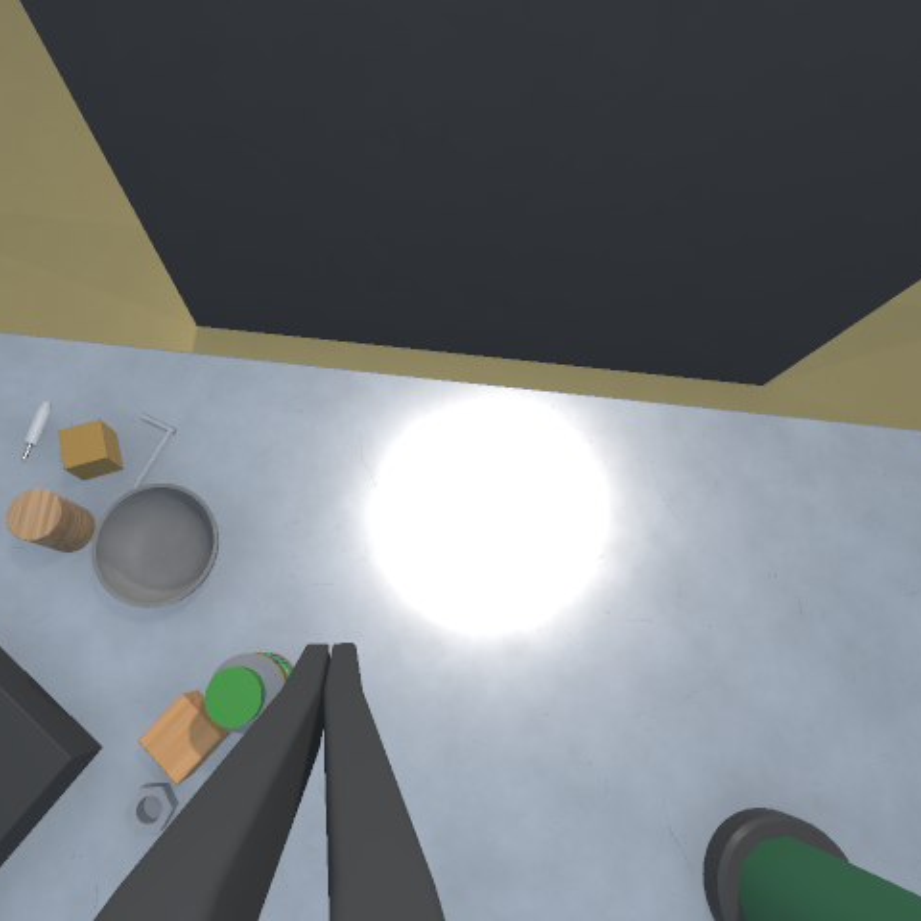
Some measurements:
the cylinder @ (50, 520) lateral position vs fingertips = 203 mm to the left
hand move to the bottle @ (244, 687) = 57 mm to the left; 68 mm down; 170 mm forward
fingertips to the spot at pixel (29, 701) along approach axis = 239 mm
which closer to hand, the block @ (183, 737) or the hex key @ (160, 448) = The block
